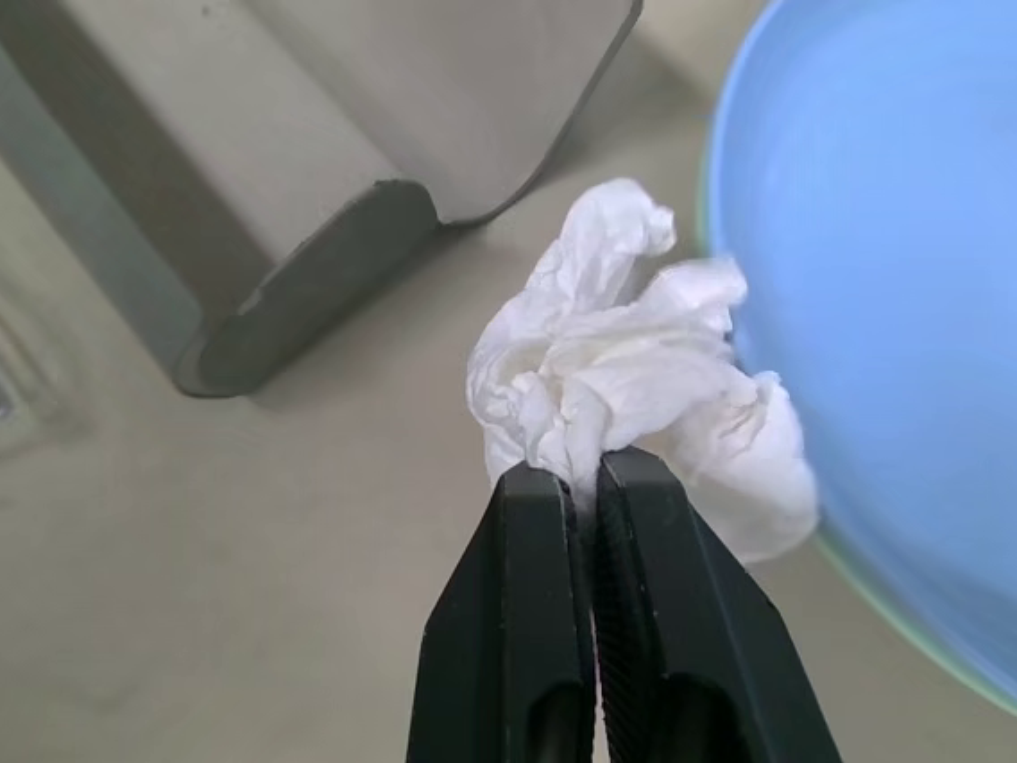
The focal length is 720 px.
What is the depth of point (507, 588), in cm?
6.6
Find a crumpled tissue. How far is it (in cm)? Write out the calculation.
Pixel: (643, 391)
Edges: (513, 296), (819, 513)
Apparent span = √((819 − 513)² + (513 − 296)²) = 375 px
Physical span ≈ 5.5 cm
Distance = focal length × physical span ÷ apparent span = 720 × 5.5 ÷ 375 = 10.6 cm
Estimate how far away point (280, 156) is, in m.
0.16
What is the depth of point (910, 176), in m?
0.15
